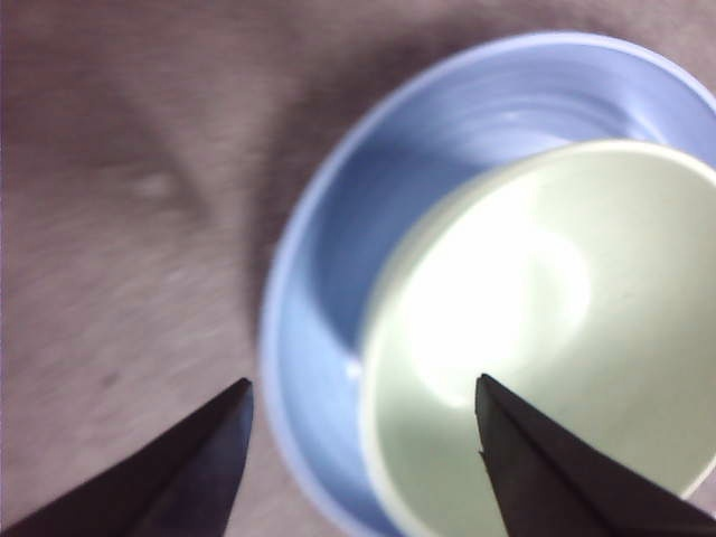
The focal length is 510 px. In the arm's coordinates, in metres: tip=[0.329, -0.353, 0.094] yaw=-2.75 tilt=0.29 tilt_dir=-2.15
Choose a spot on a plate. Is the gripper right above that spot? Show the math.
Plate: pixel (337, 280)
Spot straight below the gripper: (362, 378)
Error right in the picture ≈ 0.003 m
Error up in the picture ≈ 0.015 m
Picture right, in the arm's axes = (cos(yaw), sin(yaw)) = (cos(-2.75), sin(-2.75)) = (-0.924, -0.382)
Picture up, in the arm's axes = (-sin(yaw), cos(yaw)) = (0.382, -0.924)
Move = error right * picture right + error up * picture up = 0.003 * (-0.924, -0.382) + 0.015 * (0.382, -0.924) = (0.003, -0.015) m
Target = tip + move = (0.329, -0.353) + (0.003, -0.015) = (0.332, -0.368) m
Length of the move = sqrt(0.003^2 + (-0.015)^2) = 0.015 m
Lined up (within 0.02 m)? 0.015 < 0.02, so yes
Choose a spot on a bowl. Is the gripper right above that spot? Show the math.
Bowl: pixel (548, 337)
Spot straight below the gripper: (362, 378)
Error right in the picture ≈ 0.092 m
Error up in the picture ≈ -0.016 m, after correcting for the viewing angle (in raw pixels, the point is above the landing spot)
Picture right, in the arm's axes = (cos(yaw), sin(yaw)) = (cos(-2.75), sin(-2.75)) = (-0.924, -0.382)
Picture up, in the arm's axes = (-sin(yaw), cos(yaw)) = (0.382, -0.924)
Move = error right * picture right + error up * picture up = 0.092 * (-0.924, -0.382) + (-0.016) * (0.382, -0.924) = (-0.091, -0.020) m
Target = tip + move = (0.329, -0.353) + (-0.091, -0.020) = (0.238, -0.373) m
Length of the move = sqrt((-0.091)^2 + (-0.020)^2) = 0.093 m
Lined up (within 0.02 m)? 0.093 >= 0.02, so no
